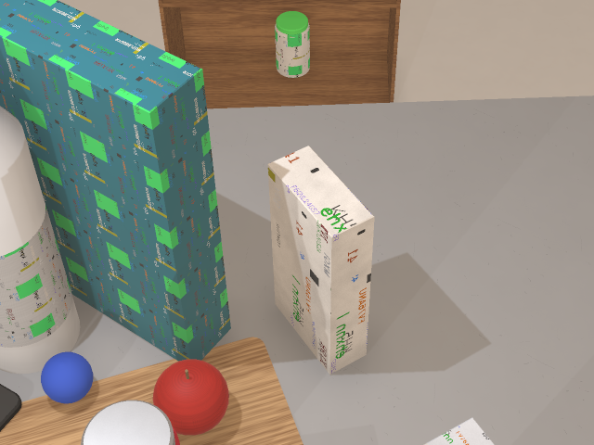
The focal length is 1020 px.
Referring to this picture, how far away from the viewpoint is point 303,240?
80.0 cm

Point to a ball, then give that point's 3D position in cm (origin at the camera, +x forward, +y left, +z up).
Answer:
[67,377], at (83.6, 18.8, -12.7)

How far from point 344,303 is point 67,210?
0.779 ft

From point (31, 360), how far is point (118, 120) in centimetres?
28.1

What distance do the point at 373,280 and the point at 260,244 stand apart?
115mm

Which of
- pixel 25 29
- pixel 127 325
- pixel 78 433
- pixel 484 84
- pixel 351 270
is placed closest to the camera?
pixel 25 29

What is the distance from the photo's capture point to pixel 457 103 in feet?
3.64

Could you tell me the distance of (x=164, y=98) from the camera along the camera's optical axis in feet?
2.20

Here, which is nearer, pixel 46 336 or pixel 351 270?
pixel 351 270

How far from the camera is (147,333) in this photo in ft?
2.93

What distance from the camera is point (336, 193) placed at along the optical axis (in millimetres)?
774

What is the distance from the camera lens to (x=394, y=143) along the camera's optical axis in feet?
3.51

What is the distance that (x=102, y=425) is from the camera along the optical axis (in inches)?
27.51

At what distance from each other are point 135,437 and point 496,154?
52.7 centimetres

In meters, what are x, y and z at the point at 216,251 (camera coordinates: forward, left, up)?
(0.825, 0.065, -0.024)

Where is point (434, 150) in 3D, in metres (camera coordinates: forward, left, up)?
(1.061, -0.143, 0.075)

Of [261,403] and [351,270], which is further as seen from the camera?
[261,403]

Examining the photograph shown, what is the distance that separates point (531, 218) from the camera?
99.7 centimetres
